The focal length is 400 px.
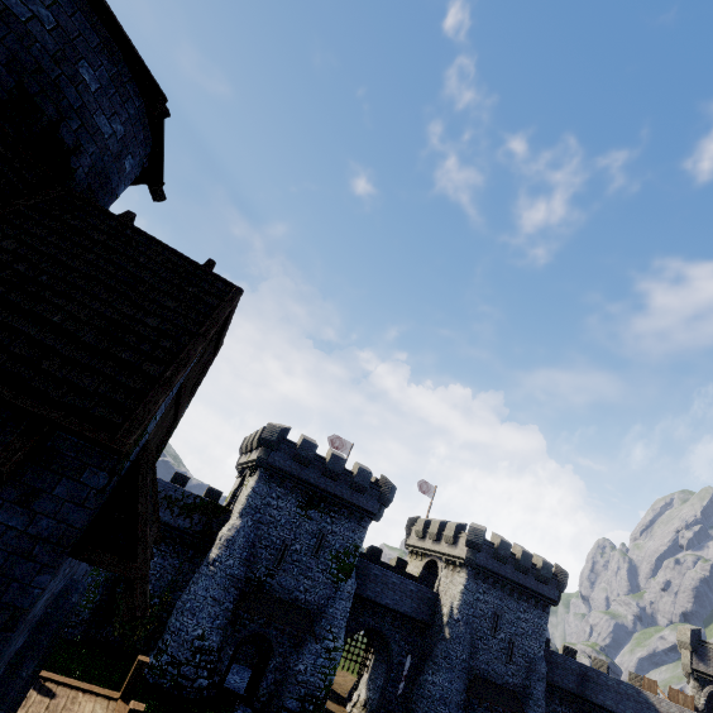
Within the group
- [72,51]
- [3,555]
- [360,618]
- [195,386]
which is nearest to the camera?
[3,555]

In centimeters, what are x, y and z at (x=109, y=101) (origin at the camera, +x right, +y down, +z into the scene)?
(-435, -445, 722)

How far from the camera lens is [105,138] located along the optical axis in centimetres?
734

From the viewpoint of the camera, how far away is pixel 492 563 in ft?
114

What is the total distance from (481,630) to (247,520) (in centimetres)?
2186

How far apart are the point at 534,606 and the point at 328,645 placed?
19924mm

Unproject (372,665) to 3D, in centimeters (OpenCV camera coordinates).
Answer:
(136, 2702, 3409)

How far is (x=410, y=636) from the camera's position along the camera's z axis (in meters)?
33.6

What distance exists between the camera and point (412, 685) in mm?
32400

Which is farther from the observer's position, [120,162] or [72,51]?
[120,162]

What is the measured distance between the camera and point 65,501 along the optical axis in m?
3.82

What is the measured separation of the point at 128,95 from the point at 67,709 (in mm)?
14509

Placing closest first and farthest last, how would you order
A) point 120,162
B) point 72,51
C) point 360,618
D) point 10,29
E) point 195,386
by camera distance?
1. point 10,29
2. point 72,51
3. point 120,162
4. point 195,386
5. point 360,618

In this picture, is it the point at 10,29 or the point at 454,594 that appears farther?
the point at 454,594

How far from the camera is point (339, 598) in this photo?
2890 cm

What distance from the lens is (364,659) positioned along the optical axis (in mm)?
35131

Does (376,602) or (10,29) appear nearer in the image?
(10,29)

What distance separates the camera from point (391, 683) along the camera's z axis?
104 ft

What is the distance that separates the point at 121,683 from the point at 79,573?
21.6 meters

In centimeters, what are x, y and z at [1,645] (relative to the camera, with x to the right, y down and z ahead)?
(-310, 253, 336)

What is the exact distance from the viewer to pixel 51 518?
374 centimetres

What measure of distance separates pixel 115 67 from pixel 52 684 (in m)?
15.2

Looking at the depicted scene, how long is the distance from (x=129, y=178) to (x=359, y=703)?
41033mm
